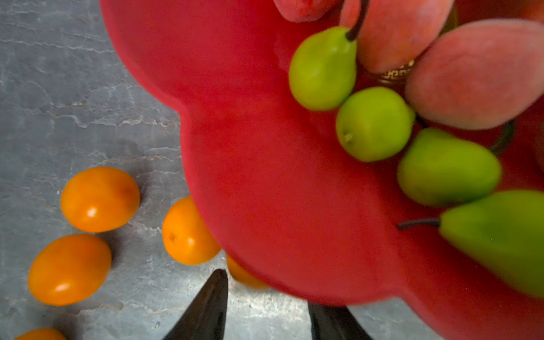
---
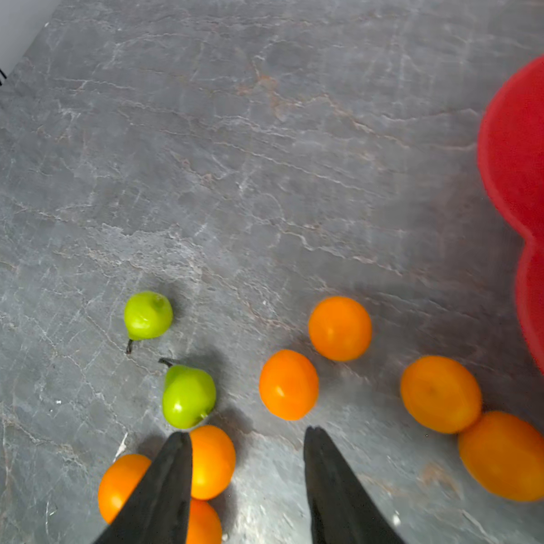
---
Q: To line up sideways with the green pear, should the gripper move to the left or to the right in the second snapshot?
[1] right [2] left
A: [2]
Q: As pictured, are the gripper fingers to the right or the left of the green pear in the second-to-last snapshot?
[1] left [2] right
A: [1]
